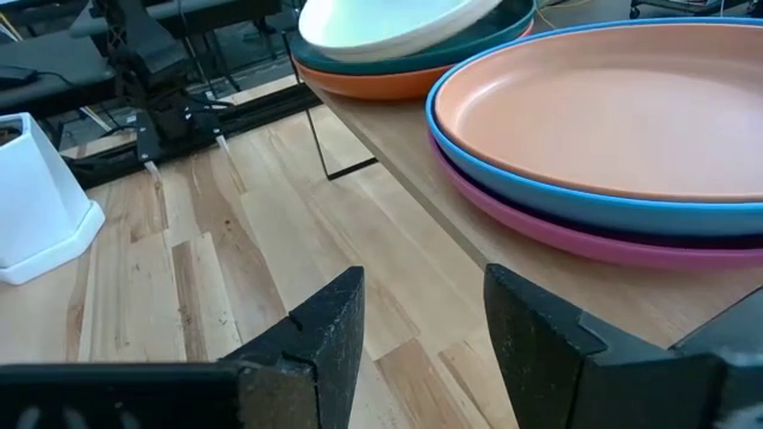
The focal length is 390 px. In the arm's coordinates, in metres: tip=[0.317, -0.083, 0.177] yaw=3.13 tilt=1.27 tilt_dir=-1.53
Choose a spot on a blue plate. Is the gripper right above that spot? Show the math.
Blue plate: at (698, 219)
Spot straight below the gripper: below the picture
Error right in the picture ~ 0.080 m
Error up in the picture ~ 0.011 m
Picture right, in the arm's axes = (cos(yaw), sin(yaw)) = (cos(3.13), sin(3.13)) = (-1.000, 0.012)
Picture up, in the arm's axes = (-sin(yaw), cos(yaw)) = (-0.012, -1.000)
Move = error right * picture right + error up * picture up = 0.080 * (-1.000, 0.012) + 0.011 * (-0.012, -1.000) = (-0.080, -0.010) m
Target = tip + move = (0.317, -0.083) + (-0.080, -0.010) = (0.237, -0.093) m
Distance to move = sqrt((-0.080)**2 + (-0.010)**2) = 0.081 m
Lined up (within 0.02 m)? 0.081 >= 0.02, so no
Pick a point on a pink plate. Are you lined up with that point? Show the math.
Pink plate: at (597, 248)
Spot straight below the gripper: below the picture
Error right in the picture ~ 0.059 m
Error up in the picture ~ 0.022 m
Picture right, in the arm's axes = (cos(yaw), sin(yaw)) = (cos(3.13), sin(3.13)) = (-1.000, 0.012)
Picture up, in the arm's axes = (-sin(yaw), cos(yaw)) = (-0.012, -1.000)
Move = error right * picture right + error up * picture up = 0.059 * (-1.000, 0.012) + 0.022 * (-0.012, -1.000) = (-0.059, -0.021) m
Target = tip + move = (0.317, -0.083) + (-0.059, -0.021) = (0.258, -0.104) m
Distance to move = sqrt((-0.059)**2 + (-0.021)**2) = 0.063 m
Lined up (within 0.02 m)? 0.063 >= 0.02, so no
